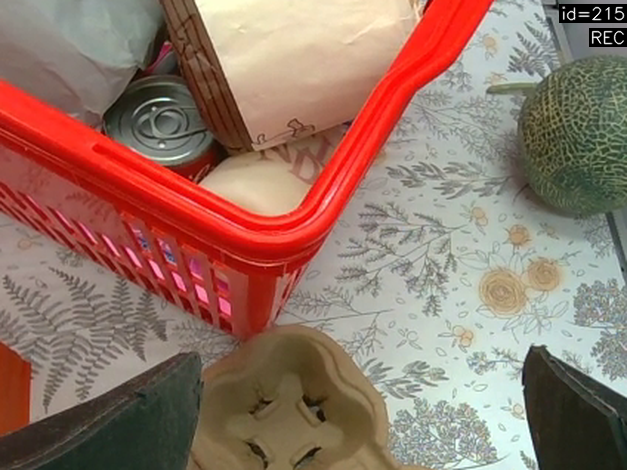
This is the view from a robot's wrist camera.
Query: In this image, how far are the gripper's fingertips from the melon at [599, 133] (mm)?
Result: approx 327 millimetres
